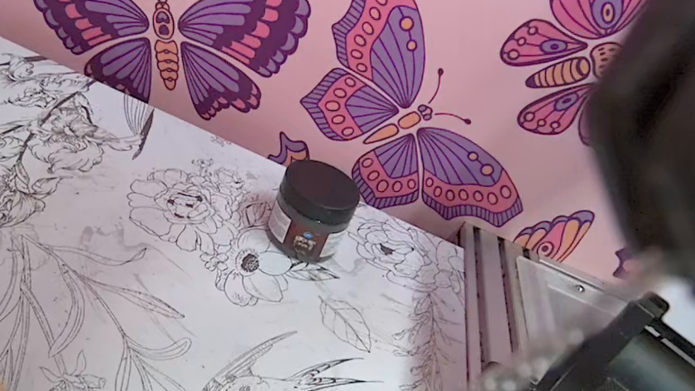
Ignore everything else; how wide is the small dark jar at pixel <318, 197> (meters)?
0.064 metres.

